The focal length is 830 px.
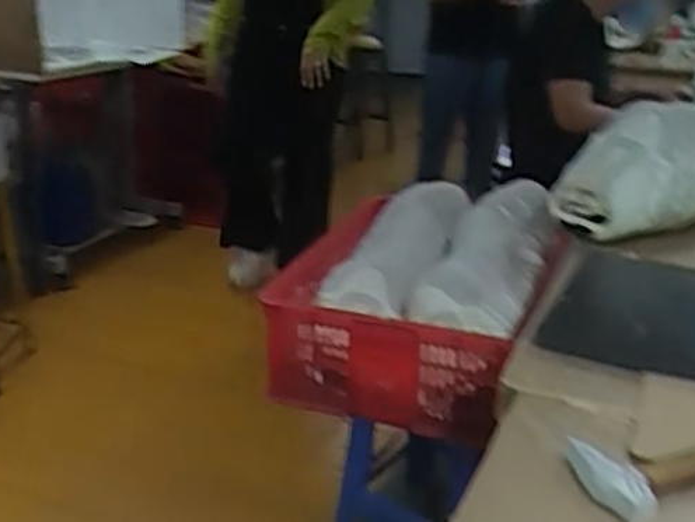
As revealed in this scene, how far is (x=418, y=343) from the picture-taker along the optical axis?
120.2 cm

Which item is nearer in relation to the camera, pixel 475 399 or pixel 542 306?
pixel 542 306

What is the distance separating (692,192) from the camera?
1240 mm

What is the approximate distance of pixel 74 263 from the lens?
2757 millimetres

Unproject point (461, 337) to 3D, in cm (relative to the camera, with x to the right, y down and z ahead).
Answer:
(16.2, 10.8, 118.6)

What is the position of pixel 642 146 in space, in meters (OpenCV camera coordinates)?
(0.435, -0.169, 1.246)

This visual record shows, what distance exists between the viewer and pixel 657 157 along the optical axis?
4.087ft

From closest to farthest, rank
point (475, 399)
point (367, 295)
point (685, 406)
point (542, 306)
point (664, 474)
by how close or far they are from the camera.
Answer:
1. point (664, 474)
2. point (685, 406)
3. point (542, 306)
4. point (475, 399)
5. point (367, 295)

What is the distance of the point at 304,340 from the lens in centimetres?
125.9

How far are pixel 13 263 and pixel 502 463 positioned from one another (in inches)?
87.96

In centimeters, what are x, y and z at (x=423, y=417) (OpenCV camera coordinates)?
(11.3, 23.2, 124.3)

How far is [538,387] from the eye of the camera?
854 mm

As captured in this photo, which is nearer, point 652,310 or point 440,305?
point 652,310

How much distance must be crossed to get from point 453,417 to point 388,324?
0.175 metres

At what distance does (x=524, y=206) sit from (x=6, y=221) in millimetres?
1584

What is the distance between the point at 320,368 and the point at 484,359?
0.866ft

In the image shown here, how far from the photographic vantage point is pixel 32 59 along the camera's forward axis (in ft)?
8.154

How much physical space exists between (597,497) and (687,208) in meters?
0.708

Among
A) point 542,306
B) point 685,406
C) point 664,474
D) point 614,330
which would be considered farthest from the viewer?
point 542,306

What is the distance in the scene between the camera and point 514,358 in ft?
3.014

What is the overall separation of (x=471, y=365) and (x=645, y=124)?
1.472ft

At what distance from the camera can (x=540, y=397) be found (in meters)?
0.838

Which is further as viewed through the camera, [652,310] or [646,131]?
[646,131]
